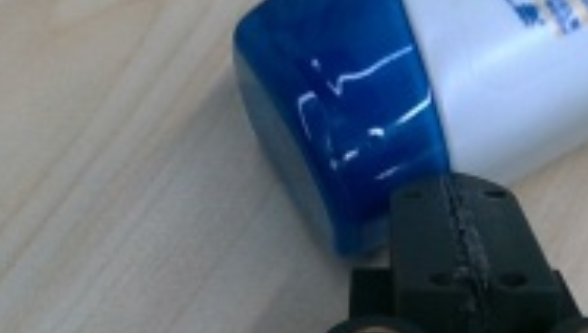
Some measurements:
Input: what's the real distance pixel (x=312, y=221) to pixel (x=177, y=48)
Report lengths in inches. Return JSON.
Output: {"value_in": 2.1}
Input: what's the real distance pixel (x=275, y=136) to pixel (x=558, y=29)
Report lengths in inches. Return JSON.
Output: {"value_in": 2.0}
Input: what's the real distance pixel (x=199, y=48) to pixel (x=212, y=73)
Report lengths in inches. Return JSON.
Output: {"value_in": 0.3}
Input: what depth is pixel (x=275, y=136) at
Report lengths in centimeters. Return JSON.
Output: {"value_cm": 11.9}
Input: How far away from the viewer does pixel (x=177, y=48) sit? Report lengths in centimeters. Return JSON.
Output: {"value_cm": 14.9}
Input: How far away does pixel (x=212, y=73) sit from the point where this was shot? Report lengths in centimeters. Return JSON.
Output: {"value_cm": 14.6}
